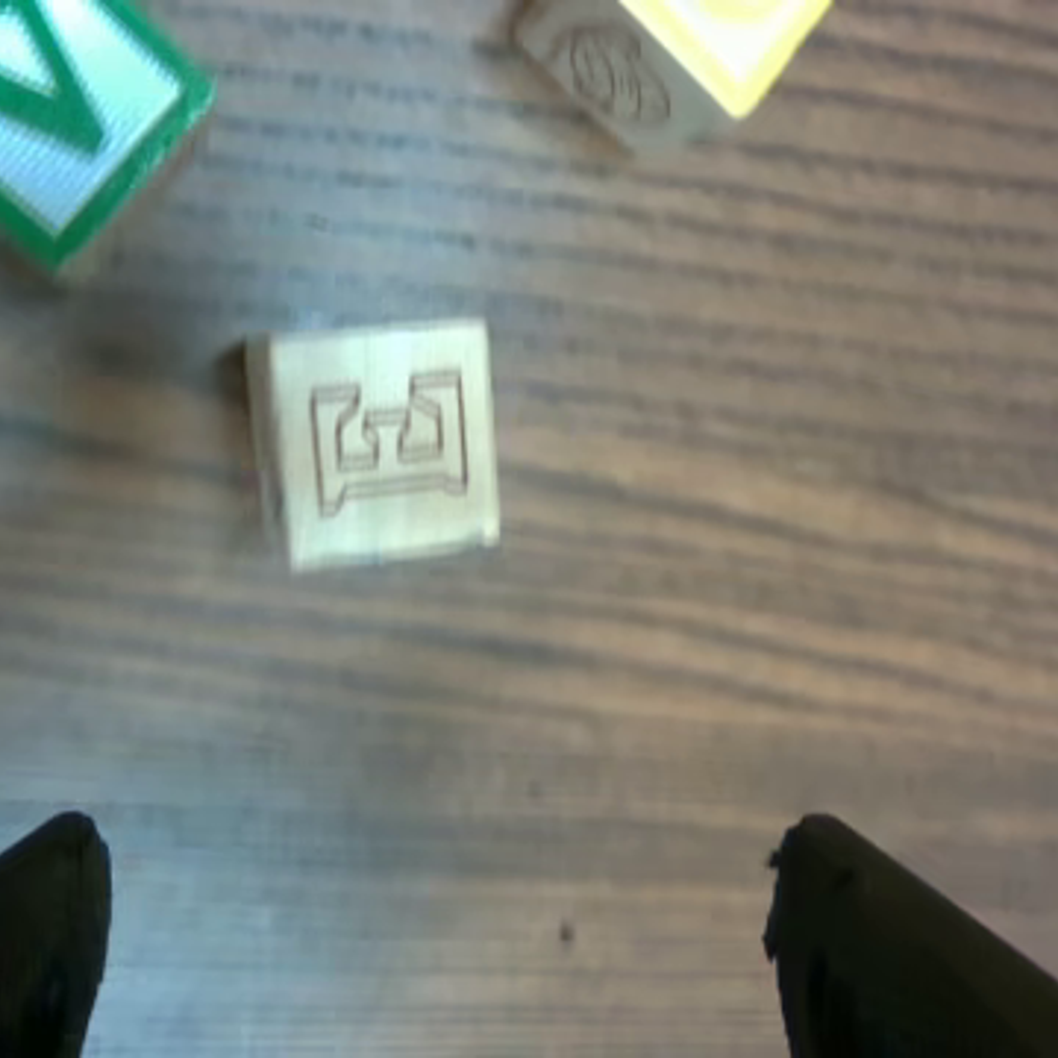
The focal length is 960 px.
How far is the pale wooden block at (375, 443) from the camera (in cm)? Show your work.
Actual span ≈ 3.0 cm
Edge pixels: (366, 331), (385, 560)
Span in pixels = √((385 - 366)² + (560 - 331)²) = 230 px
Depth = focal length · actual span / span in pixels = 960 · 3.0 / 230 = 12.5 cm
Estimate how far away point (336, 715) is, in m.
0.16
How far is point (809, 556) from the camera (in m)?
0.18
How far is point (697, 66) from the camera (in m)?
0.13
